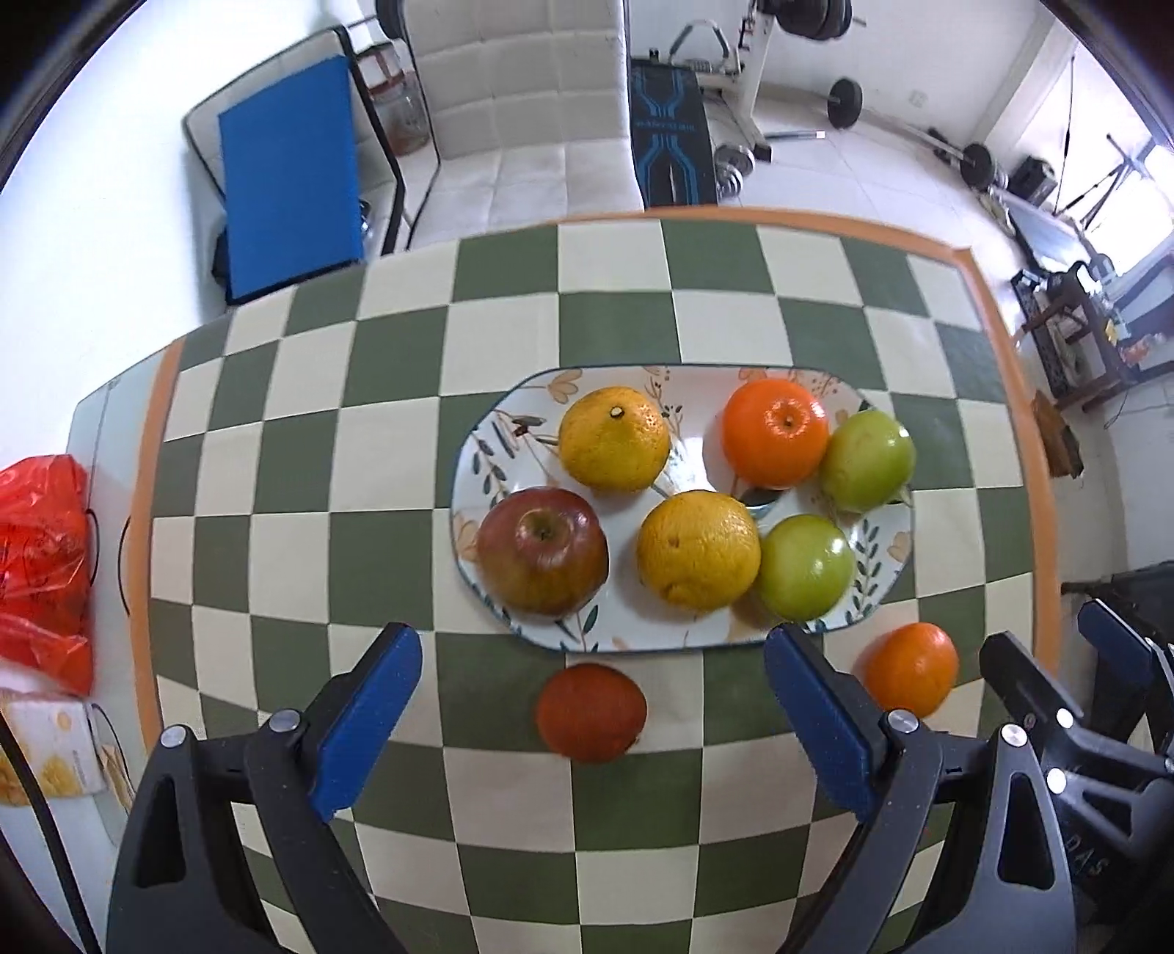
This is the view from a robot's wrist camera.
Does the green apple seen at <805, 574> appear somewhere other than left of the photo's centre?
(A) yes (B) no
(A)
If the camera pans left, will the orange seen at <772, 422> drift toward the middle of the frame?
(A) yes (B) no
(B)
